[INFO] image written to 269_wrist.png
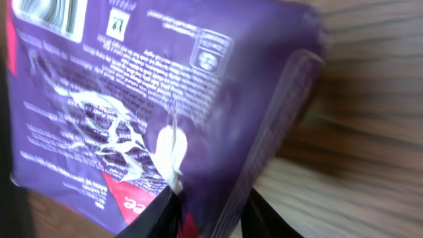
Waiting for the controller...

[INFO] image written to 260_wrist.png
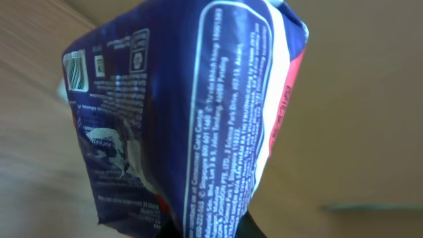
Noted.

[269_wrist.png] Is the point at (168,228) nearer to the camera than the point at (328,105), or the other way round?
point at (168,228)
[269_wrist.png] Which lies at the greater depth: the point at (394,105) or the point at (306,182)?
point at (306,182)
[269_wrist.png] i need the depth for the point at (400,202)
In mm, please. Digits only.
91
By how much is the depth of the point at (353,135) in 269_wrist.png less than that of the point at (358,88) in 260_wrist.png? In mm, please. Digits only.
278
